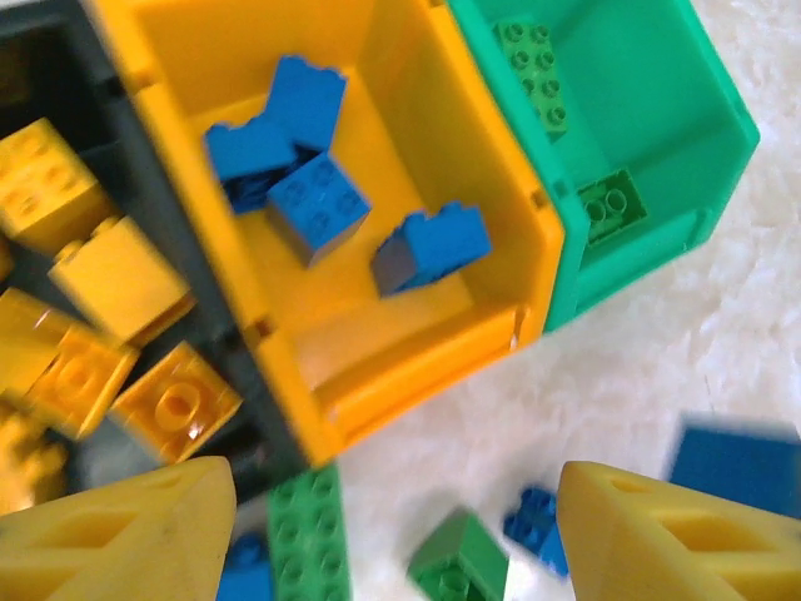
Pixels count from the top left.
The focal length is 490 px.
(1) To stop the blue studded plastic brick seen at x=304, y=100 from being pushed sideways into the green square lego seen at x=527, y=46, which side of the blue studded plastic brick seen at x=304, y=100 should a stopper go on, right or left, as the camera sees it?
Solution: right
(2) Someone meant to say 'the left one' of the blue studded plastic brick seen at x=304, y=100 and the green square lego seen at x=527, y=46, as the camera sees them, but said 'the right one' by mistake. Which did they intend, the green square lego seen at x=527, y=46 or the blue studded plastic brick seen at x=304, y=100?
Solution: the blue studded plastic brick
